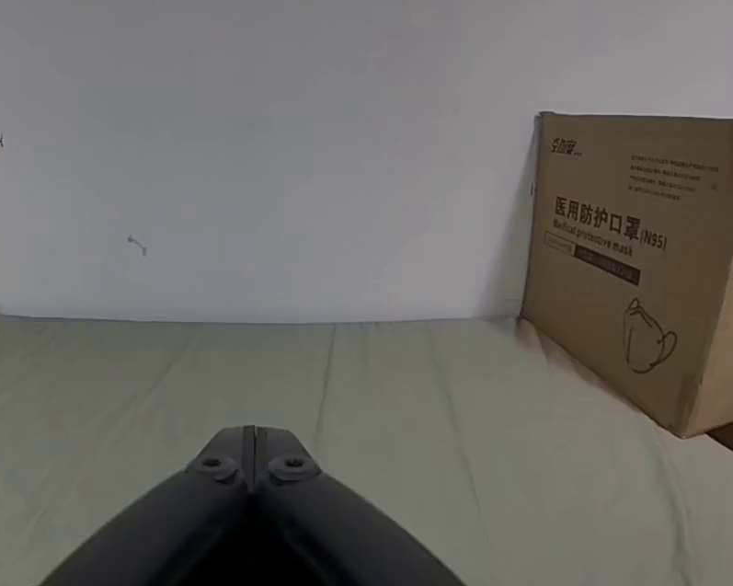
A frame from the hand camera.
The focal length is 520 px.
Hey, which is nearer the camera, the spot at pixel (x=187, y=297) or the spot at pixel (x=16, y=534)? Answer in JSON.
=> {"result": "spot at pixel (x=16, y=534)"}
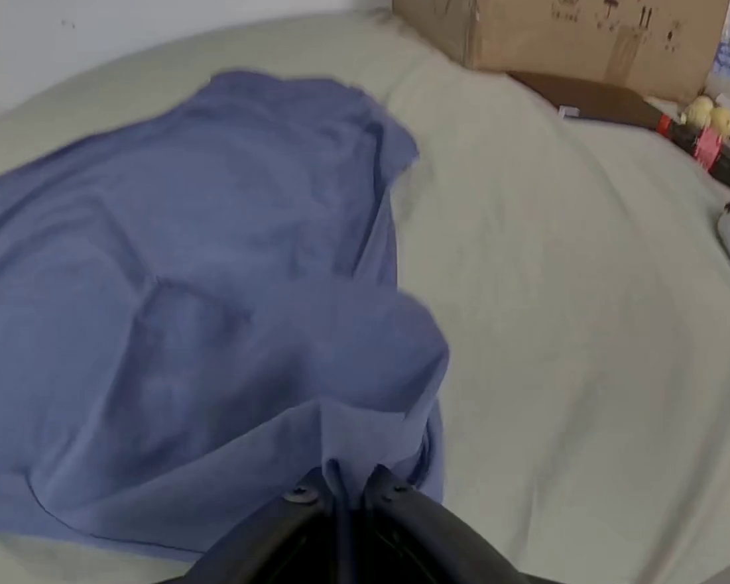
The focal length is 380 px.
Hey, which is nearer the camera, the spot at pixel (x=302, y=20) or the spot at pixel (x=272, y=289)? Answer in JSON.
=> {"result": "spot at pixel (x=272, y=289)"}
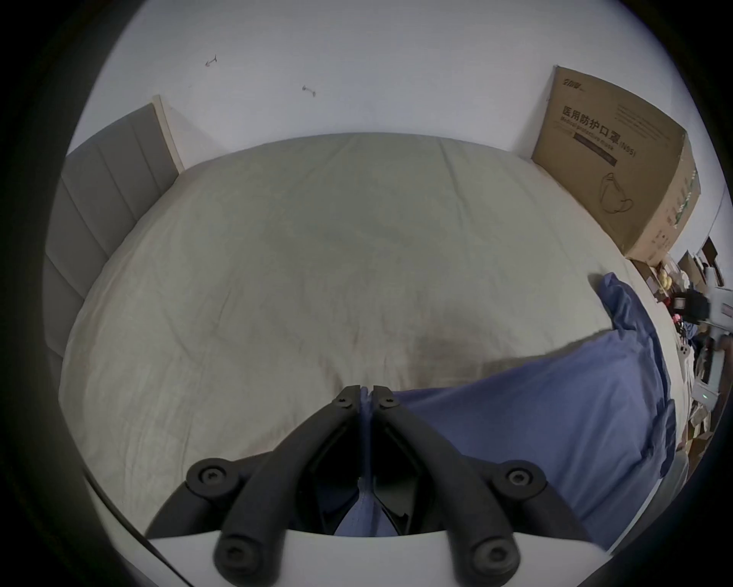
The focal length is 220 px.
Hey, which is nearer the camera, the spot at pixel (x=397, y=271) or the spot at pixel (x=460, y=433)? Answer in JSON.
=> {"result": "spot at pixel (x=460, y=433)"}
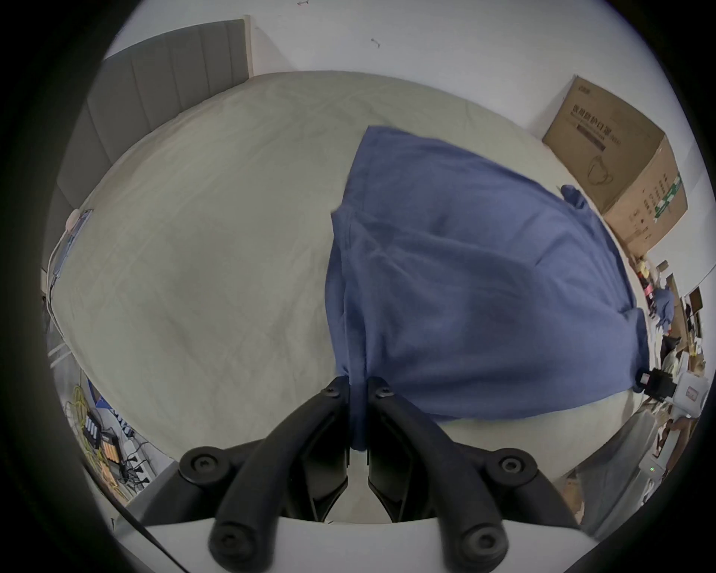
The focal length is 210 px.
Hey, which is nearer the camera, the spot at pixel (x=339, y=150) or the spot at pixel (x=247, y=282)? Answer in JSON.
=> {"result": "spot at pixel (x=247, y=282)"}
